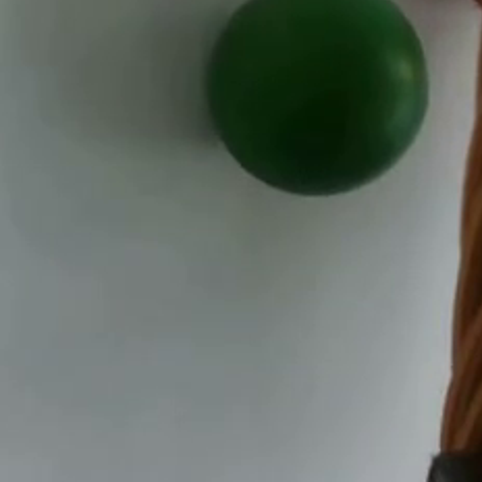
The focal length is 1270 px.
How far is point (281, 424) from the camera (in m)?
0.310
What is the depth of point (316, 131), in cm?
25.7
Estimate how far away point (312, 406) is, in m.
0.314
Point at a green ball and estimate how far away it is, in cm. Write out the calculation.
Pixel: (318, 84)
Endpoints: (206, 85), (426, 85)
Span in the image = 426 - 206 = 220 px
True span: about 4.5 cm
Distance from the camera = focal length * true span / span in the image = 1270 * 4.5 / 220 = 26.0 cm
